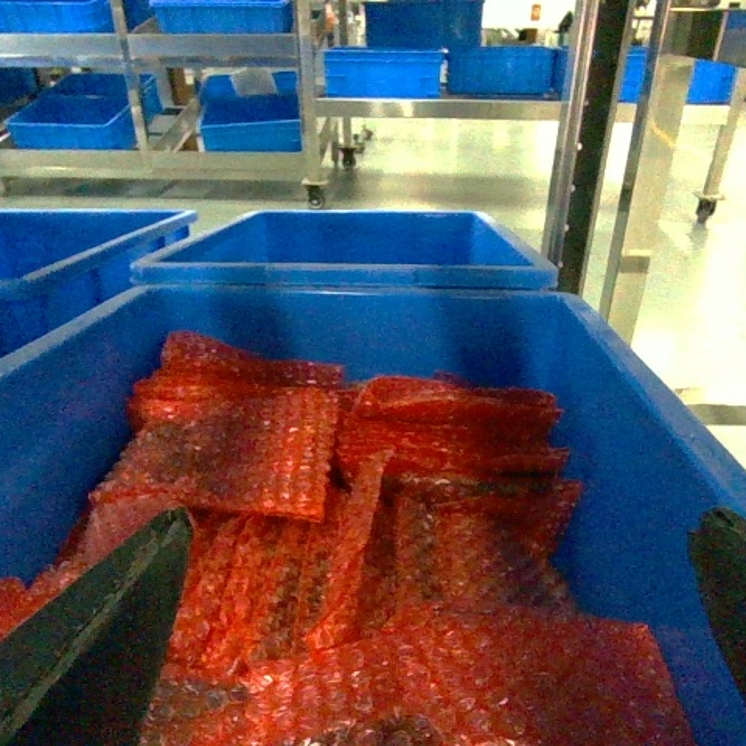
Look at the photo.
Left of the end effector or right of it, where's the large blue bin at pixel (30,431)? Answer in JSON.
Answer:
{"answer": "left"}
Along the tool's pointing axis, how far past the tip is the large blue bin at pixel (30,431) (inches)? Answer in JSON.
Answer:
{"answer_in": 7.9}
